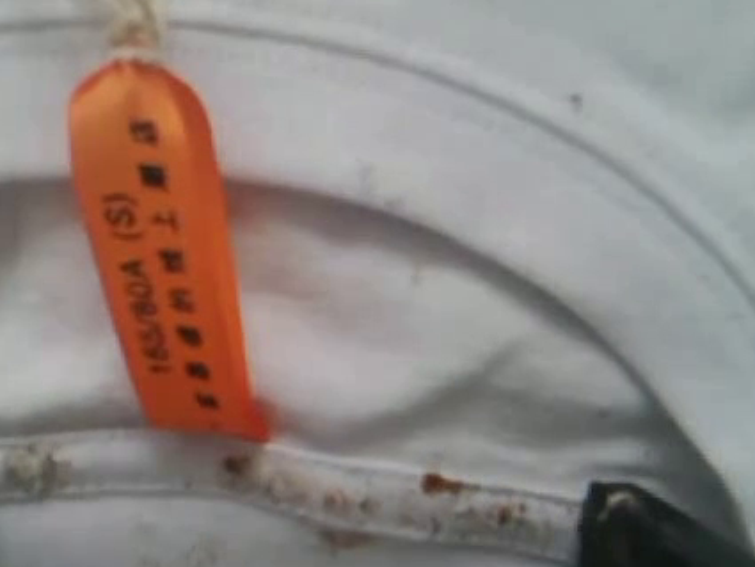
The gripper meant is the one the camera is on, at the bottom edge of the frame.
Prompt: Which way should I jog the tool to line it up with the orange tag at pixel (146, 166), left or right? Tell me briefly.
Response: For the orange tag, it's left.

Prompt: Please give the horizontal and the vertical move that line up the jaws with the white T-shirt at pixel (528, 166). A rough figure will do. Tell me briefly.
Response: The offset is 3 centimeters right and 5 centimeters up.

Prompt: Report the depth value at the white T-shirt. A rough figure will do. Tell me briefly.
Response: Estimated at 11 centimeters.

